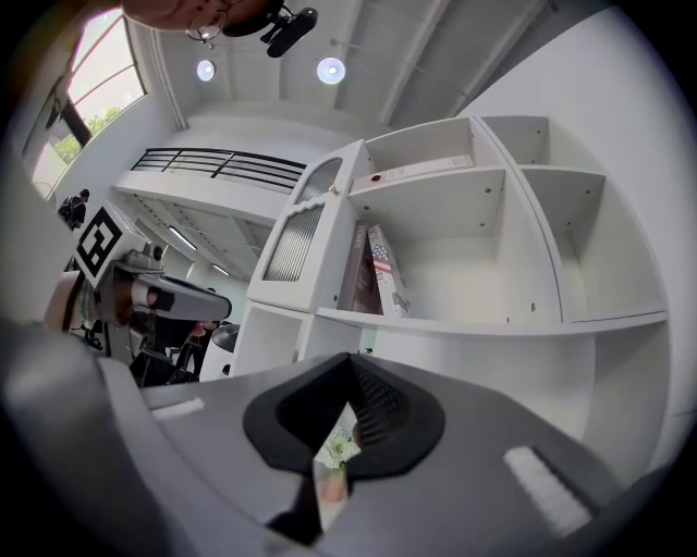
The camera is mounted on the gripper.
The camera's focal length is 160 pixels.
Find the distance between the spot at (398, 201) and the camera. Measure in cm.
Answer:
40.3 centimetres
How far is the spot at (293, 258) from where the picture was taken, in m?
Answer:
0.421 metres
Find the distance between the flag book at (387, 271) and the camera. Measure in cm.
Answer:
35.7 centimetres
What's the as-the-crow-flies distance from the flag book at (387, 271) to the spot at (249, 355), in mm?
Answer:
482 millimetres
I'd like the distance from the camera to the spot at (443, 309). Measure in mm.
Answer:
425 millimetres
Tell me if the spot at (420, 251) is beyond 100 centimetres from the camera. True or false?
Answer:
false
